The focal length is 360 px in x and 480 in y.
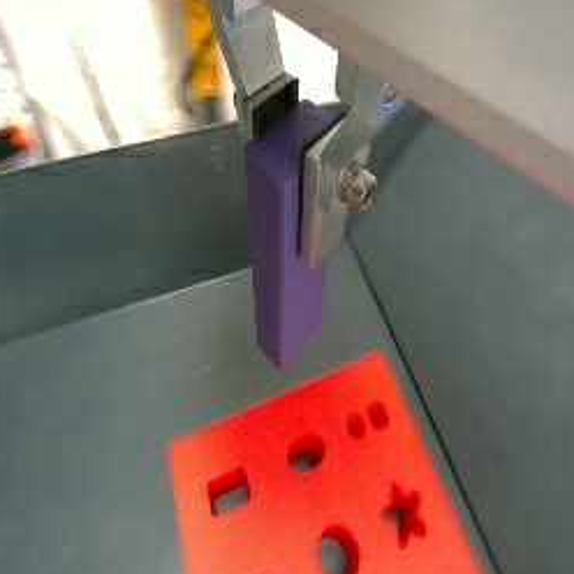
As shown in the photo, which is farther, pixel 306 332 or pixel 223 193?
pixel 223 193

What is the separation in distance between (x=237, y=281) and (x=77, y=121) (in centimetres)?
24.1

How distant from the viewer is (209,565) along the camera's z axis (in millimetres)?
291

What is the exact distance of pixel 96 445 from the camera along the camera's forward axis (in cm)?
37.5

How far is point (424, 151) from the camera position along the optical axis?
46.7 centimetres

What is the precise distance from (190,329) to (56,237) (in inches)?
6.51

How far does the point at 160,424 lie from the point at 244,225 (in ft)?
0.67

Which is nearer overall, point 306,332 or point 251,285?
point 306,332

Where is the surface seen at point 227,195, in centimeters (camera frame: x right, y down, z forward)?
(-7.2, -8.3, 43.6)

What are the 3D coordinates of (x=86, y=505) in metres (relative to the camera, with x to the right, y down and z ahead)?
(-0.198, 0.162, 0.349)

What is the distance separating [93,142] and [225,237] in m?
0.18

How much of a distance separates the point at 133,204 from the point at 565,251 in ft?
1.46

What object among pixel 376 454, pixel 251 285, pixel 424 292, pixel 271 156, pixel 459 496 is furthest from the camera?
pixel 251 285

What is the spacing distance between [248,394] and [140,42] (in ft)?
1.08

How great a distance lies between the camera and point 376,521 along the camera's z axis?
1.034ft

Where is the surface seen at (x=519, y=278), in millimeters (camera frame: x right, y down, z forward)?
(237, -6, 370)

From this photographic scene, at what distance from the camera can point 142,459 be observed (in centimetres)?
37.2

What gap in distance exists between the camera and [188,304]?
1.514ft

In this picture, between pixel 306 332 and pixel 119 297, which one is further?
pixel 119 297

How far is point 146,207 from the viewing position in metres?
0.41

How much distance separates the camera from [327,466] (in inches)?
13.13

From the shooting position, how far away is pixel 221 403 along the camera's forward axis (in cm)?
40.5

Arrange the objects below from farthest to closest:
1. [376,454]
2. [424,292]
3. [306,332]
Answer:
[424,292] > [376,454] > [306,332]
